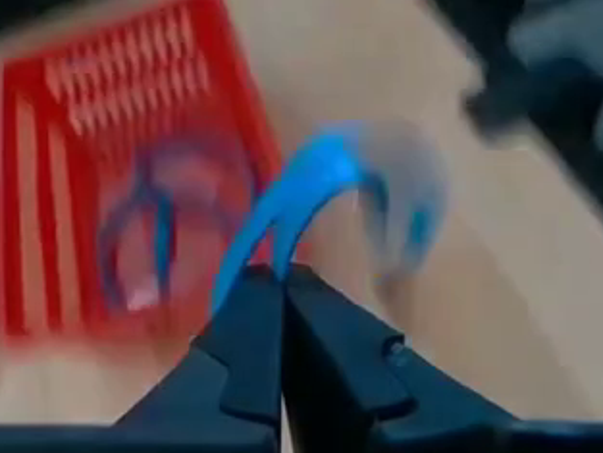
**Question:** If you measured straight from the surface at <20, 290> to the surface at <29, 230> with a ruler, what would you get?
(A) 0.031 meters
(B) 0.007 meters
(C) 0.003 meters
(D) 0.015 meters
**Answer:** (A)

**Question:** Where along the depth axis is the surface at <29, 230>, counting from the camera?
(A) 0.531 meters
(B) 0.051 meters
(C) 0.112 meters
(D) 0.244 meters
**Answer:** (D)

**Question:** How far from the camera would you say the surface at <43, 307> is?
(A) 0.348 meters
(B) 0.528 meters
(C) 0.230 meters
(D) 0.799 meters
**Answer:** (C)

**Question:** please estimate depth for the surface at <20, 290>
(A) 0.873 meters
(B) 0.112 meters
(C) 0.222 meters
(D) 0.441 meters
**Answer:** (C)

**Question:** Distance between the surface at <523, 407> and the surface at <43, 307> please
(A) 0.116 meters
(B) 0.176 meters
**Answer:** (B)

**Question:** Estimate depth: the surface at <523, 407>.
(A) 0.427 meters
(B) 0.226 meters
**Answer:** (B)

